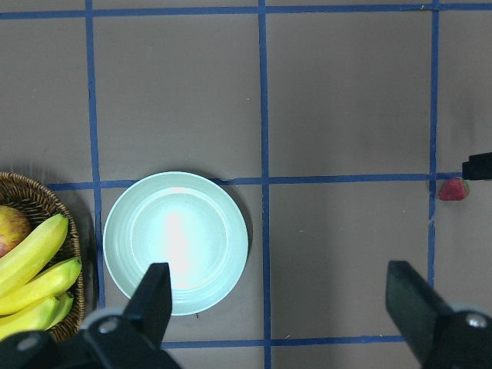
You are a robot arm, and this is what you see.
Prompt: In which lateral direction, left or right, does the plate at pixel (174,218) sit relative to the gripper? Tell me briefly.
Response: It's left for the plate.

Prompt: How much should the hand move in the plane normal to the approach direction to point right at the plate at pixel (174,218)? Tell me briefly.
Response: Shift 129 mm left and 83 mm down.

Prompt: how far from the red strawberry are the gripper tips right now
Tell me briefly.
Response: I estimate 422 mm.

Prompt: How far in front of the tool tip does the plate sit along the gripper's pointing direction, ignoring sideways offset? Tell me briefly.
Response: Roughly 336 mm.

